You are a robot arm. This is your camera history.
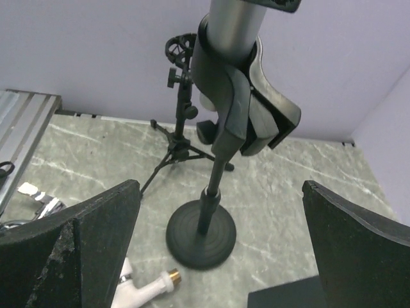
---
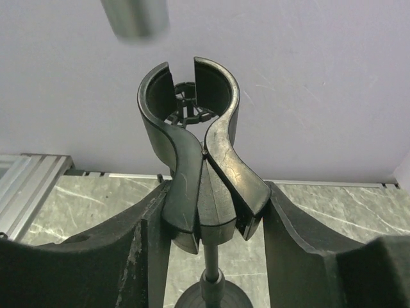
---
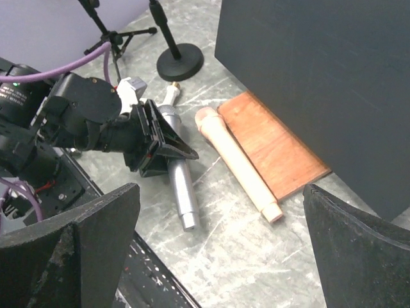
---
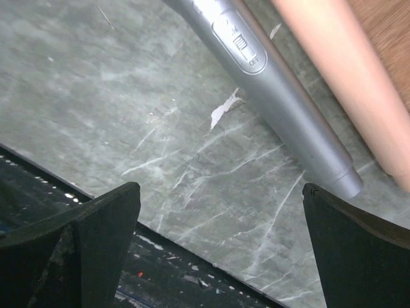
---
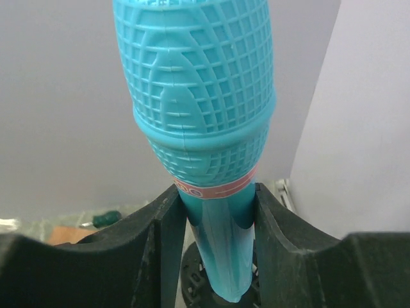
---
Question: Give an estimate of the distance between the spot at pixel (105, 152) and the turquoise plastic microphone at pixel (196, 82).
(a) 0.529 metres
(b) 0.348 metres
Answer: (a)

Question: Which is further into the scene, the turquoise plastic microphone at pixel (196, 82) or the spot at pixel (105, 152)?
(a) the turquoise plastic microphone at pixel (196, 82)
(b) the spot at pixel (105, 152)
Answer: (b)

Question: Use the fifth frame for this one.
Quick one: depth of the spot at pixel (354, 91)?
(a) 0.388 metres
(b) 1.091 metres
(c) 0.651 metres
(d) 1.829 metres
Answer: (a)

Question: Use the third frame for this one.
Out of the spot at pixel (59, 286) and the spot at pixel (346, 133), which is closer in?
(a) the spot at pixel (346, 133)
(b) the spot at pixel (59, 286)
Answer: (b)

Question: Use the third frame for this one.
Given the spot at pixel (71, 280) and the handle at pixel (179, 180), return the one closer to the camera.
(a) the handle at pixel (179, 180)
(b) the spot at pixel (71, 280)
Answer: (b)

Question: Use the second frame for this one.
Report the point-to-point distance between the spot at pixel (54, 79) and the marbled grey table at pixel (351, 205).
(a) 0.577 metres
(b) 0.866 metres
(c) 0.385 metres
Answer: (a)

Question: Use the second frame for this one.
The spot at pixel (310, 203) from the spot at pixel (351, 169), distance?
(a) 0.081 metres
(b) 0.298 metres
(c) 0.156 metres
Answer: (c)

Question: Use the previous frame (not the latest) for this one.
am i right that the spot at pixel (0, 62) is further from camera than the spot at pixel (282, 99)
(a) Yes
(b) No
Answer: (a)

